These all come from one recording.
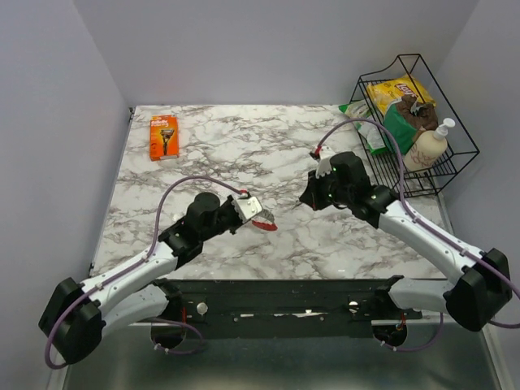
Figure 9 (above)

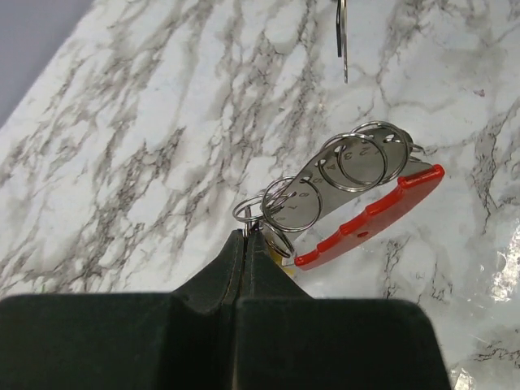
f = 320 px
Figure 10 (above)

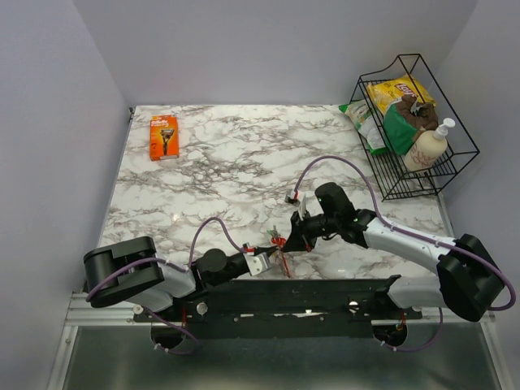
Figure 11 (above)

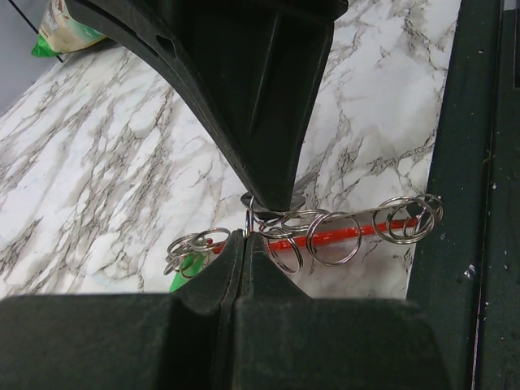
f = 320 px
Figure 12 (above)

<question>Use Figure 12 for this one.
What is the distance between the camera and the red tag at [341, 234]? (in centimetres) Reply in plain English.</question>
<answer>21 centimeters from the camera.</answer>
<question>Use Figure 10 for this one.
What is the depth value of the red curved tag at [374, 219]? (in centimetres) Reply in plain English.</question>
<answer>The camera is 17 centimeters from the red curved tag at [374, 219].</answer>
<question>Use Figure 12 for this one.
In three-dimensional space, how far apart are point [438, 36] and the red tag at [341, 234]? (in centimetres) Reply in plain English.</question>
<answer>Approximately 24 centimeters.</answer>
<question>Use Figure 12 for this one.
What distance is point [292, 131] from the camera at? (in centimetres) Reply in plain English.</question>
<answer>14 centimeters or so.</answer>
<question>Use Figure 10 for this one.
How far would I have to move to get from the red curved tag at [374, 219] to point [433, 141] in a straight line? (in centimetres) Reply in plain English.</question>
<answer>I get 16 centimeters.</answer>
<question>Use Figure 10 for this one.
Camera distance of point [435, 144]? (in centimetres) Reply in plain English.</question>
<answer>Roughly 28 centimeters from the viewpoint.</answer>
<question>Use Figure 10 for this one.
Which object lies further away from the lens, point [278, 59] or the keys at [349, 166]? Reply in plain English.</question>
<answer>Point [278, 59] is farther.</answer>
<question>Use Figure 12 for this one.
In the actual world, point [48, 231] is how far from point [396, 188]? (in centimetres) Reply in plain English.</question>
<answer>Straight line: 35 centimeters.</answer>
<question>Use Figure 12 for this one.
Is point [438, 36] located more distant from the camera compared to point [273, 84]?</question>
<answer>yes</answer>
